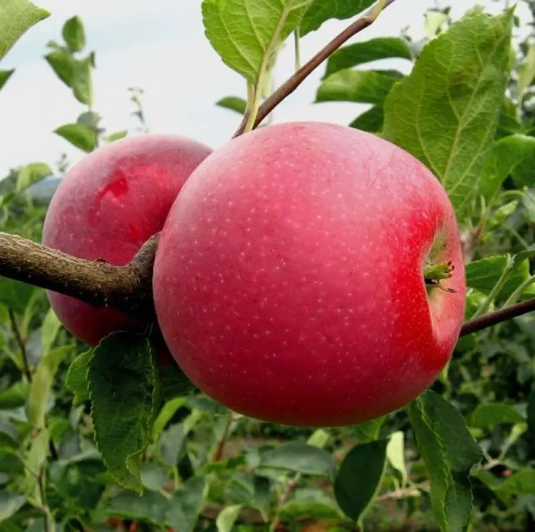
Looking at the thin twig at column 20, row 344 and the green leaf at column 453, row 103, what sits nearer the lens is the green leaf.
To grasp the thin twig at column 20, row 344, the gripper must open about 0.4 cm.
